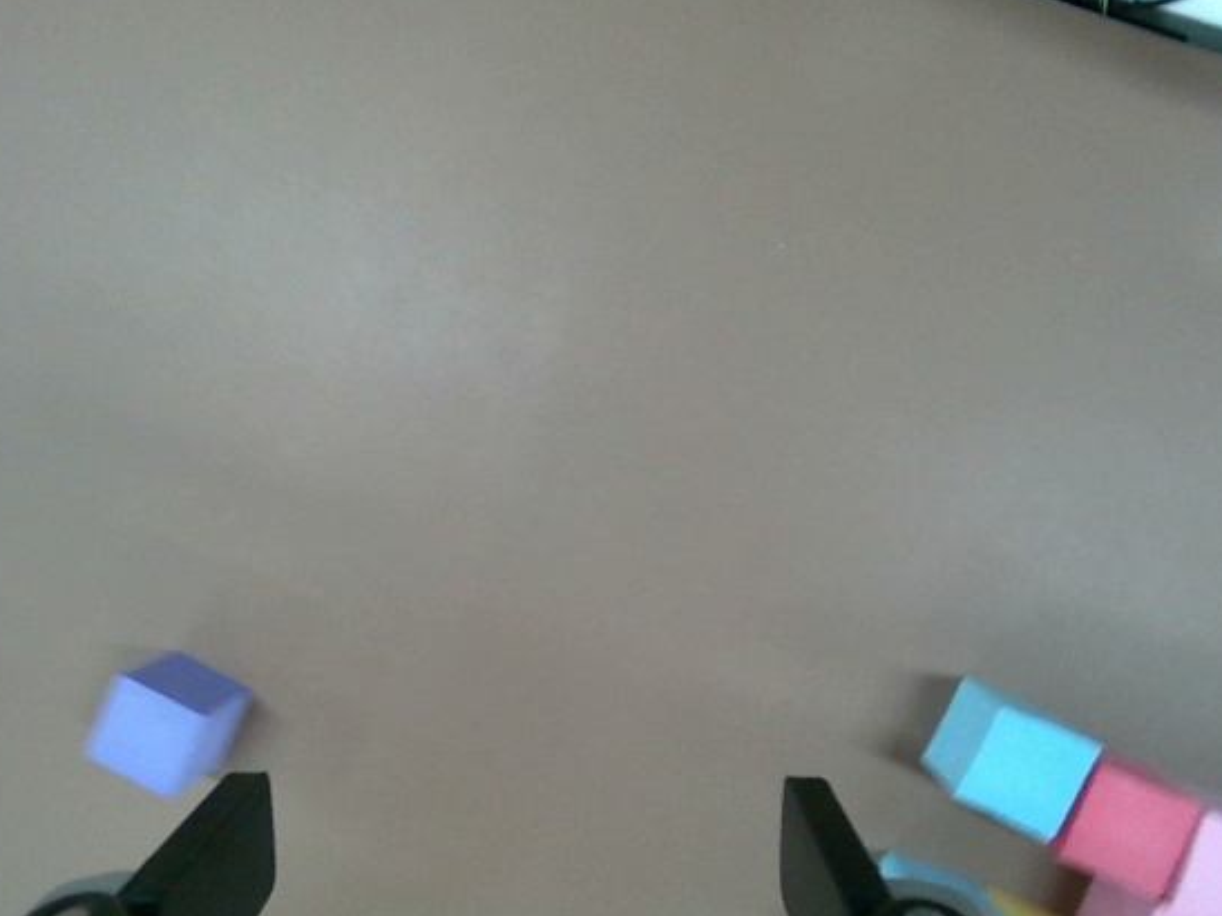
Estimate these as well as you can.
How broad is the red block at pixel (1127, 834)? Answer in a sentence.
Answer: The real-world width of the red block at pixel (1127, 834) is close to 6 centimetres.
What's the range from the camera to the light blue block at pixel (914, 879)? Answer in a sentence.
Answer: The range from the camera to the light blue block at pixel (914, 879) is 53 centimetres.
What's the z-distance of the red block at pixel (1127, 834) from the camera? Answer in a sentence.
Answer: The camera depth at the red block at pixel (1127, 834) is 48 centimetres.
